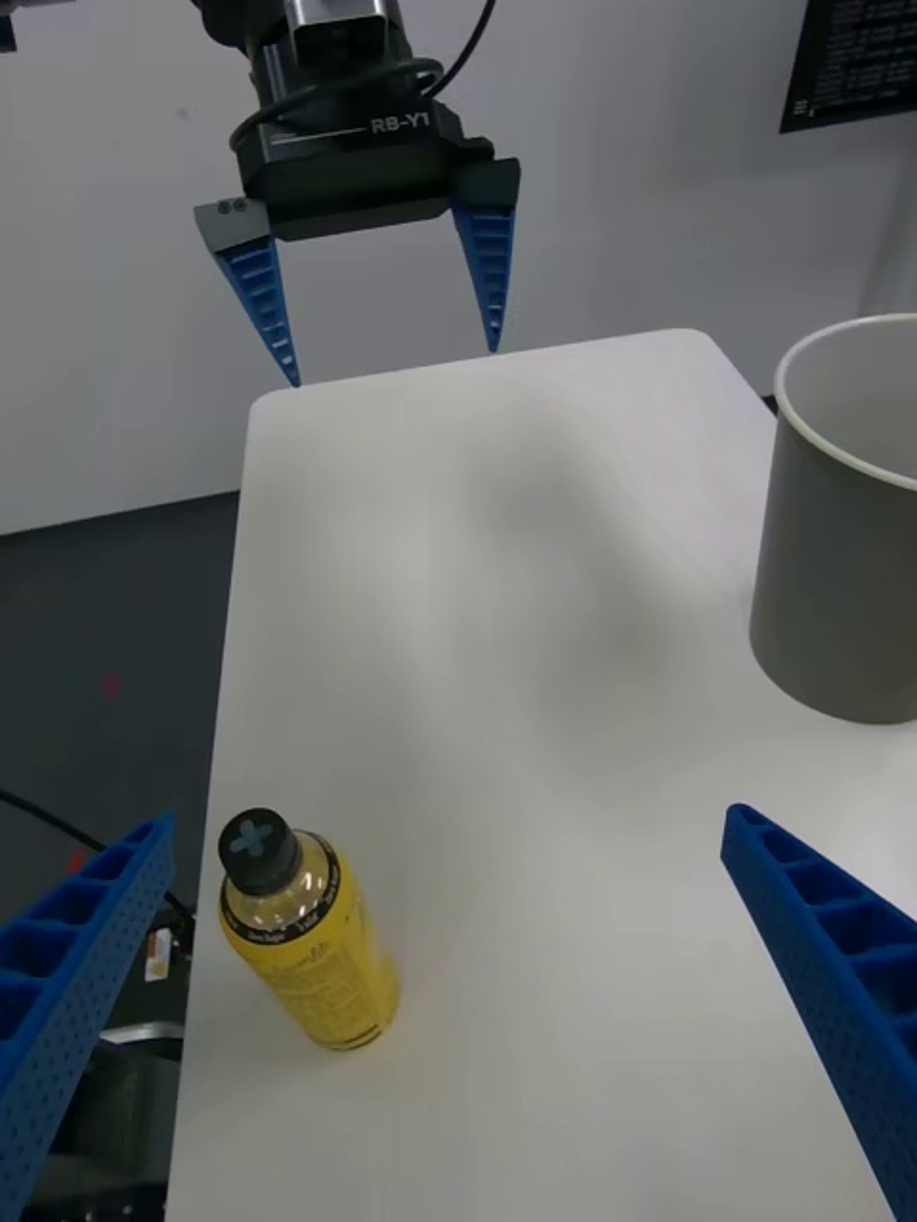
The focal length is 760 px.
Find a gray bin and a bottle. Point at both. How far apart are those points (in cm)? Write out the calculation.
Gray bin: pixel (851, 516), depth ≈ 42.8 cm
Bottle: pixel (304, 938), depth ≈ 32.4 cm
Gap in the image plane ≈ 35.3 cm
Depth gap = 42.8 - 32.4 = 10.4 cm
Distance = sqrt(gap in the image plane^2 + depth gap^2) = sqrt(35.3^2 + 10.4^2) = 36.8 cm
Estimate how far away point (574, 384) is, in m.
0.920
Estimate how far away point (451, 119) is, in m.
0.391
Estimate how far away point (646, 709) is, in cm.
58.3
